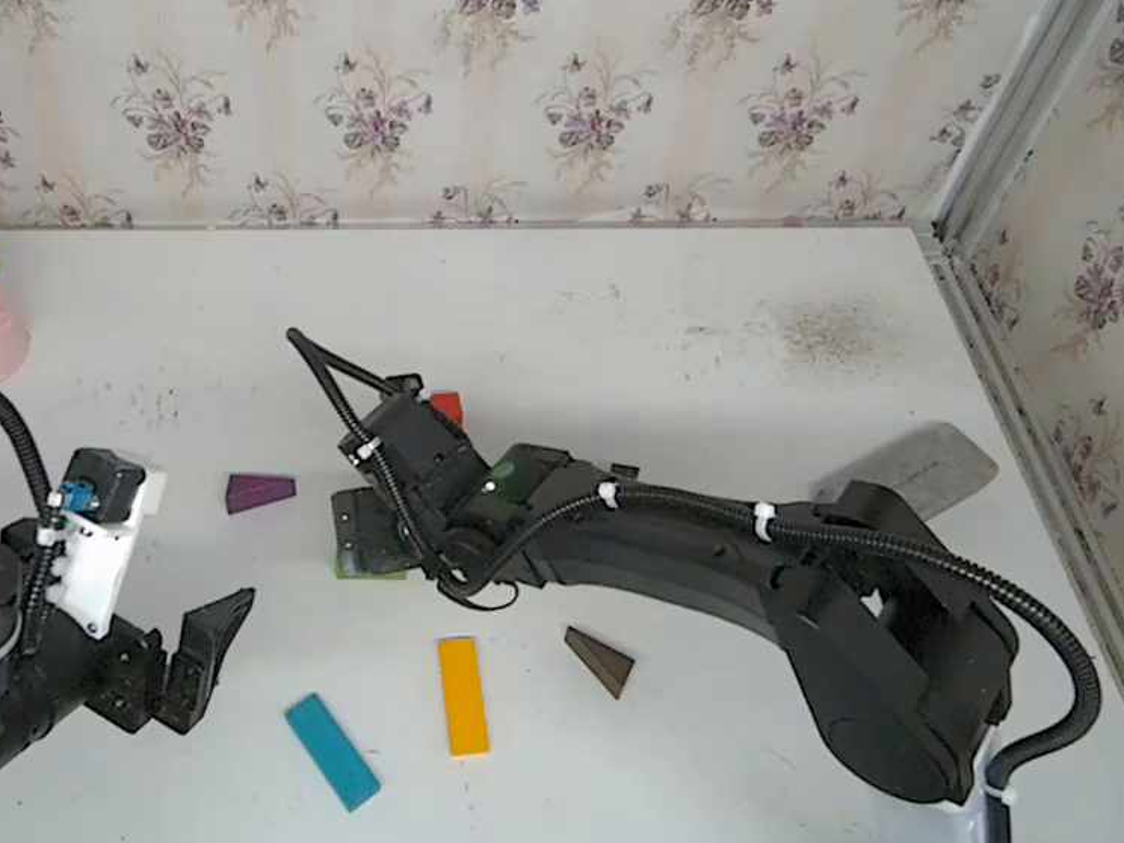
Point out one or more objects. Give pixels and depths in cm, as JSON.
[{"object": "brown triangle block", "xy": [612, 668], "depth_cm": 88.2}, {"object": "yellow long block", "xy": [457, 657], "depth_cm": 90.7}, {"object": "teal long block", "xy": [310, 716], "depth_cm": 87.1}]
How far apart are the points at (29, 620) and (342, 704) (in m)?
0.383
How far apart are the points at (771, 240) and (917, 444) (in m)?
0.308
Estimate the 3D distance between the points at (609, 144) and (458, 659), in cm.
58.5
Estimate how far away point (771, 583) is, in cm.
52.2
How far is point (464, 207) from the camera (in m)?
1.247
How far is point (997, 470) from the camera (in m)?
1.000
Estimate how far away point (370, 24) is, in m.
1.079
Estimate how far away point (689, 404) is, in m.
1.096
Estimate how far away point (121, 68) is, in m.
1.110
